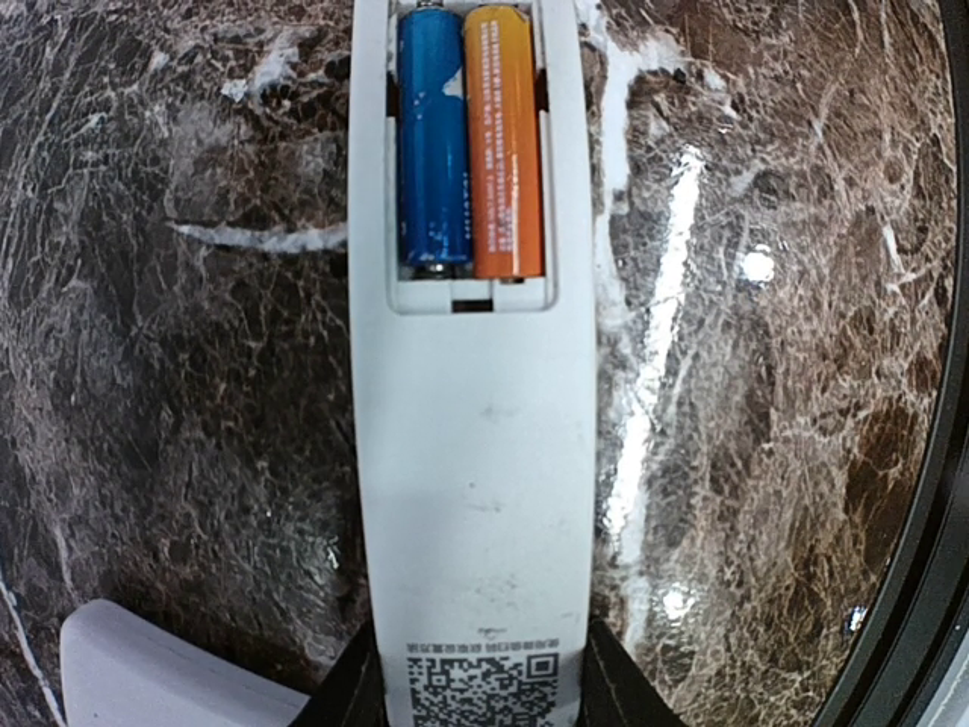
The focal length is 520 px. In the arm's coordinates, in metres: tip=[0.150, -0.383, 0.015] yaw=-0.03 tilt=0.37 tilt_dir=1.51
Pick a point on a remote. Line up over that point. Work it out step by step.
Remote: at (473, 455)
Spot straight below the gripper: (483, 630)
Error right in the picture ~ -0.002 m
Error up in the picture ~ 0.042 m
Picture right, in the arm's axes = (cos(yaw), sin(yaw)) = (cos(-0.03), sin(-0.03)) = (1.000, -0.030)
Picture up, in the arm's axes = (-sin(yaw), cos(yaw)) = (0.030, 1.000)
Move = error right * picture right + error up * picture up = -0.002 * (1.000, -0.030) + 0.042 * (0.030, 1.000) = (-0.001, 0.042) m
New position = tip + move = (0.150, -0.383) + (-0.001, 0.042) = (0.149, -0.341) m
Length of the move = sqrt((-0.001)**2 + 0.042**2) = 0.042 m
Lined up before moving (within 0.02 m)? 0.042 >= 0.02, so no
